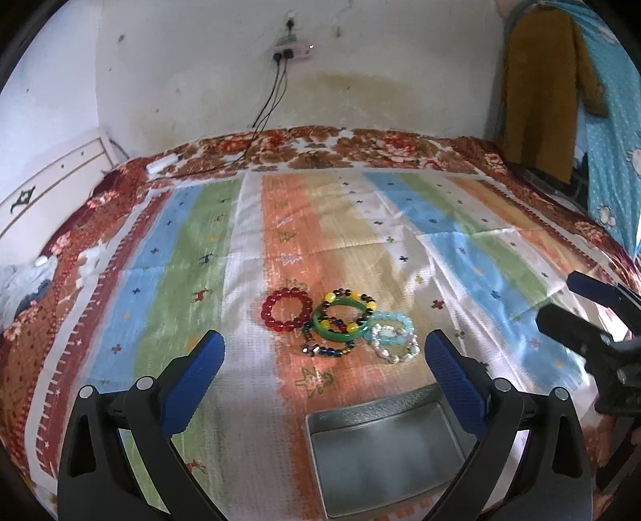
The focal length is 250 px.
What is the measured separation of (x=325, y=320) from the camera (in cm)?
30.4

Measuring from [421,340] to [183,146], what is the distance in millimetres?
1153

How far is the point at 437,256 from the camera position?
0.418 m

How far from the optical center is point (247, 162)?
80.6 centimetres

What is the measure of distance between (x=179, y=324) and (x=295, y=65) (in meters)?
1.046

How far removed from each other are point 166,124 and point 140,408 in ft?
4.004

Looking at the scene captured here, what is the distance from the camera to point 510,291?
0.351 meters

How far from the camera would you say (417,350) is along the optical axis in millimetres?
273

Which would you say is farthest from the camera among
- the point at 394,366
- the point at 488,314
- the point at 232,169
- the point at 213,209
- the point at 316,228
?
the point at 232,169

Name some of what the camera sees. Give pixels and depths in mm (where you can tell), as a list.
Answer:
- bracelets (341, 325)
- striped bedspread (281, 249): 432 mm
- open metal tin (385, 453): 175 mm

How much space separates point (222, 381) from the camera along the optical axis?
22.8 cm

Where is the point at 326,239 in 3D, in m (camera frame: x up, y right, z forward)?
(0.048, 0.002, 0.456)

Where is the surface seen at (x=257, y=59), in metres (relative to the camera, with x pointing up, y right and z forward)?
(0.855, -0.283, 0.728)

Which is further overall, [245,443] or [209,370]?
[245,443]

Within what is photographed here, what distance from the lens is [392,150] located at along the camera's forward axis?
3.014ft

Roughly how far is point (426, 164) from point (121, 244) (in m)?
1.073

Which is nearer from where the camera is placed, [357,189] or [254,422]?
[254,422]

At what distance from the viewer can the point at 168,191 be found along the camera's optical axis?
0.643 m
